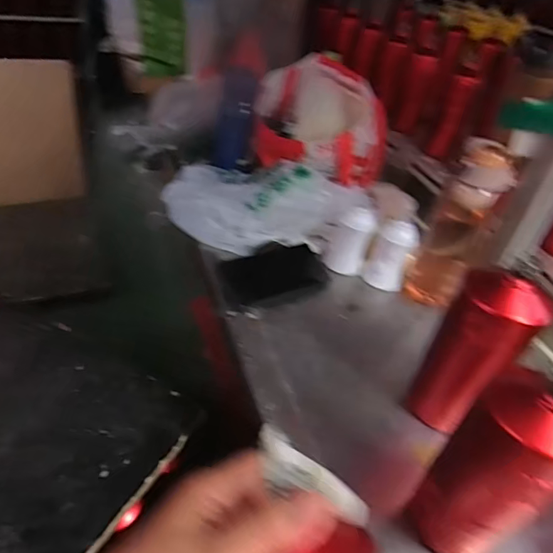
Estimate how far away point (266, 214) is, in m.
0.72
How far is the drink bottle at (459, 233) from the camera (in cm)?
62.9
